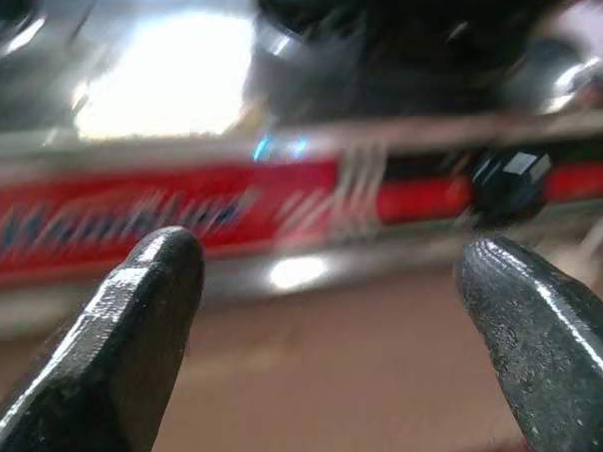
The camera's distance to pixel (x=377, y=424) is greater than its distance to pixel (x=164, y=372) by 5.0 inches.
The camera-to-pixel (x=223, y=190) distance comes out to 7.8 inches.
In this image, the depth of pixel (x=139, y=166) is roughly 7.4 inches.
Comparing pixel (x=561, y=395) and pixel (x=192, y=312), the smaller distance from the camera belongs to pixel (x=561, y=395).
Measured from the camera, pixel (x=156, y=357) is 2.8 inches away.
